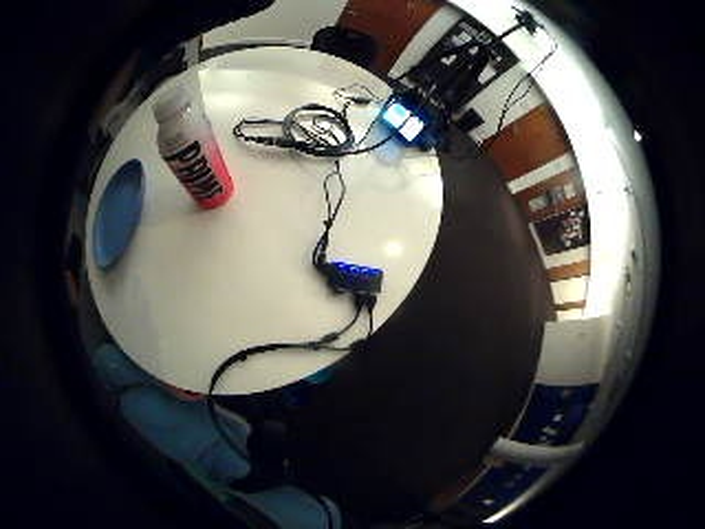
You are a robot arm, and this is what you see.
how far away is the point at (265, 274) from the point at (228, 157)
[A] 0.495 m
[B] 0.241 m
B
Check: the point at (265, 274) nearer than 0.1 m to camera?
[A] Yes
[B] No
B
The point at (267, 256) further away than the point at (399, 153)?
[A] Yes
[B] No
B
I wonder if the point at (208, 236) is further away from the camera than the point at (267, 192).
[A] Yes
[B] No
B
